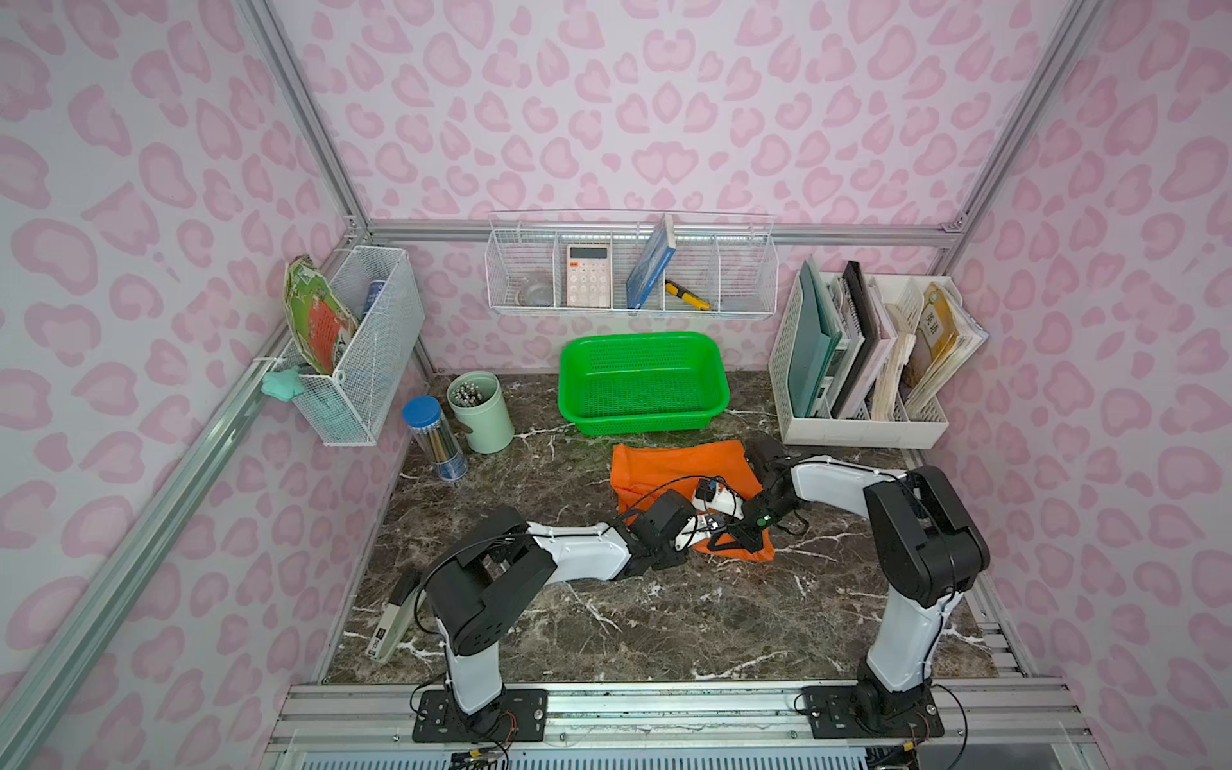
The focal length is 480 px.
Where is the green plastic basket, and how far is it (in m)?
(618, 383), 1.208 m
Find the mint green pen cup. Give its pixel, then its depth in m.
(477, 394), 0.954 m
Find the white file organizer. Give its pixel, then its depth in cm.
(830, 357), 88.3 cm
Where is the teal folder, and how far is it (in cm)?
(816, 345), 88.2 cm
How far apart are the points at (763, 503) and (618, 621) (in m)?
0.327
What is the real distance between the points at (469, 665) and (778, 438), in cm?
78.8
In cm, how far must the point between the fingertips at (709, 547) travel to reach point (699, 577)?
5.7
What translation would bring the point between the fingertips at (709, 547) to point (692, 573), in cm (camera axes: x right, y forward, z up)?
-3.4, -0.9, -4.6
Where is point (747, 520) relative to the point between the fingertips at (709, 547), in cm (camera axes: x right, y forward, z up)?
5.5, -7.3, 6.9
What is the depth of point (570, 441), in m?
1.097
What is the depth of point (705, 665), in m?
0.799
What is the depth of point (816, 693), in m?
0.763
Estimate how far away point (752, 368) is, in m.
1.255
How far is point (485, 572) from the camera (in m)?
0.514
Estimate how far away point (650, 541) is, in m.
0.722
